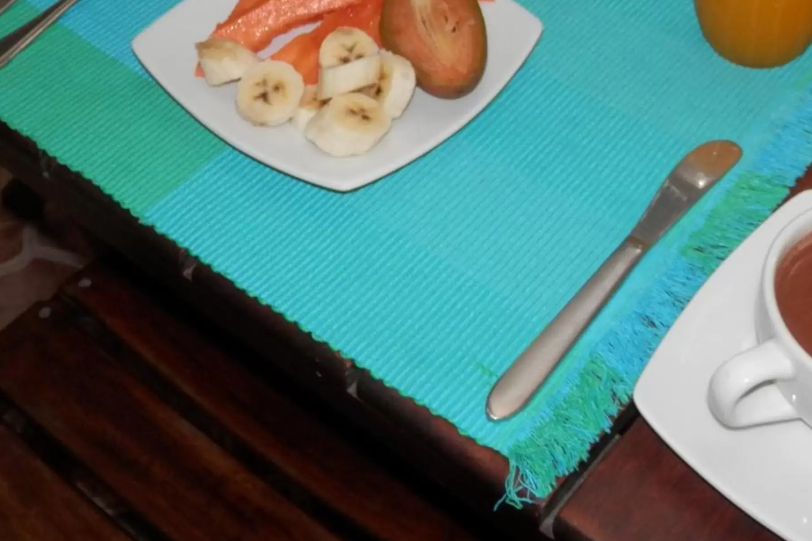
From the lens, the butter knife is about 0.81 m away.
By my estimate, the teal woven placemat at (466, 196) is 0.85 m from the camera.
The distance of the teal woven placemat at (466, 196) from the butter knife at (611, 274) is about 0.08 m.
